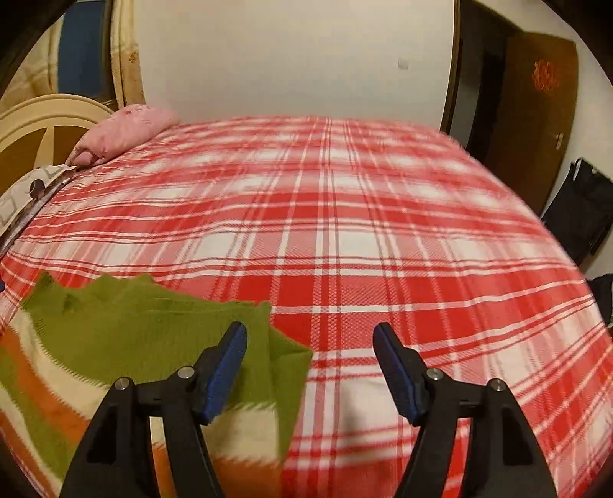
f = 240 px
1. Locate any blanket with one point.
x=345, y=249
